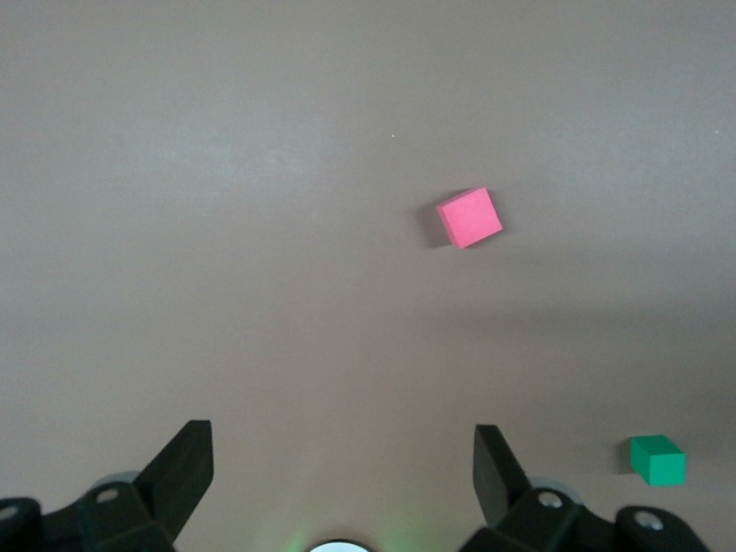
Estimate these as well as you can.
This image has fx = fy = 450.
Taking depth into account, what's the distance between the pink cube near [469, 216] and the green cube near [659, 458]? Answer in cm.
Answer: Approx. 44.8 cm
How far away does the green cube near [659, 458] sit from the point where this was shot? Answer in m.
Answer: Approx. 0.633 m
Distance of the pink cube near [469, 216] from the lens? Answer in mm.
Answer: Approx. 563 mm
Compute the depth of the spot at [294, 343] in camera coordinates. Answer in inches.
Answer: Approx. 26.1 in
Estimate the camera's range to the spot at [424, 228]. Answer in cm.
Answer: Approx. 62.6 cm
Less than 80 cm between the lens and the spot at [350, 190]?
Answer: Yes
